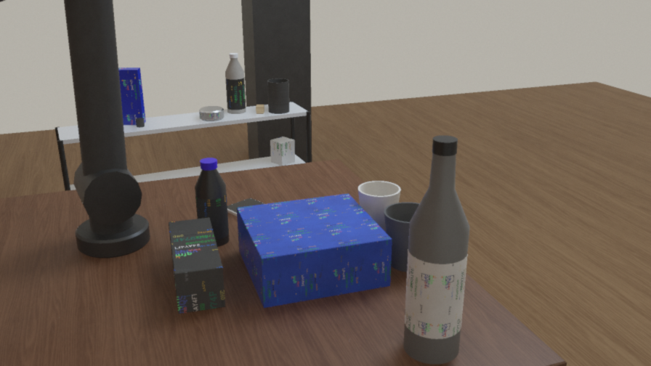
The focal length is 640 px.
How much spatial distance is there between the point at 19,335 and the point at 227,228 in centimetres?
39.0

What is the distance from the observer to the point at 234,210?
1.303m

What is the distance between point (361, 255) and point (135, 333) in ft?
1.162

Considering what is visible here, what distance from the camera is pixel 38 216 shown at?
129.5cm

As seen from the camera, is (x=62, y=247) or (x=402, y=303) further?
(x=62, y=247)

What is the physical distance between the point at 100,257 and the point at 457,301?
64.3 centimetres

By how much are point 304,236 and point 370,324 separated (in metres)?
0.178

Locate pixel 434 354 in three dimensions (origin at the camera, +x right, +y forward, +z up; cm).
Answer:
(14.3, 84.0, -22.6)

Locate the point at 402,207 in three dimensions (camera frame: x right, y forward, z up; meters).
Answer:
(0.134, 1.110, -0.042)

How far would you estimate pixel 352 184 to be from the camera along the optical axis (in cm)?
146.2

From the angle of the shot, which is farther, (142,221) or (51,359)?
(142,221)

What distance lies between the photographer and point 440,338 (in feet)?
2.726

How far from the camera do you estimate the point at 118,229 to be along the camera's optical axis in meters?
1.140

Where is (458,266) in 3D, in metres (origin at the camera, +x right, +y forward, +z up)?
(0.167, 0.800, -0.105)

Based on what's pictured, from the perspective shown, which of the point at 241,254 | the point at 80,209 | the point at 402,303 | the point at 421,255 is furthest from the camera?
the point at 80,209

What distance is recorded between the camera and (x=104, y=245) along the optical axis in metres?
1.114

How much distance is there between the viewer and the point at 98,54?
1030mm

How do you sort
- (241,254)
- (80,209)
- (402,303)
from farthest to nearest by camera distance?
1. (80,209)
2. (241,254)
3. (402,303)

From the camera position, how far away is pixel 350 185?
1453mm

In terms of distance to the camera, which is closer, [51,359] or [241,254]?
[51,359]

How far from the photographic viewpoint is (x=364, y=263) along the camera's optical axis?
3.291ft

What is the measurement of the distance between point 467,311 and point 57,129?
5.389 ft

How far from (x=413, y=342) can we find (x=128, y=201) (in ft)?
1.846
